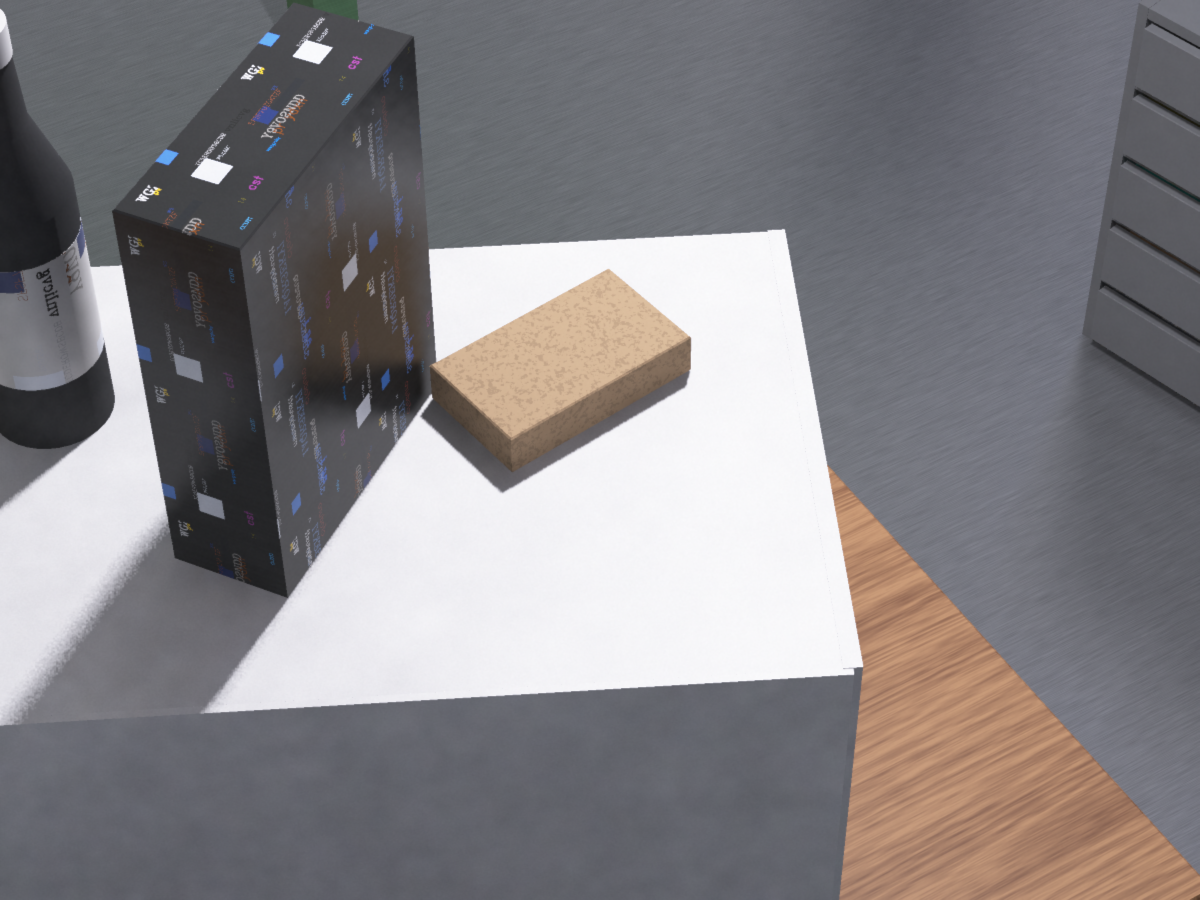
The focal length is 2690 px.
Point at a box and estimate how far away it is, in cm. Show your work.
Pixel: (560, 369)
Edge pixels: (461, 424), (658, 311)
Size in pixels = sqrt((658 - 461)**2 + (424 - 311)**2) = 227 px
Actual size ~ 11.4 cm
Depth = focal length * actual size / size in pixels = 2690 * 11.4 / 227 = 135.1 cm
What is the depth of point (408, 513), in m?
1.262
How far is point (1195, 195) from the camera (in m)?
2.731
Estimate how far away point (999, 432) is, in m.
2.870
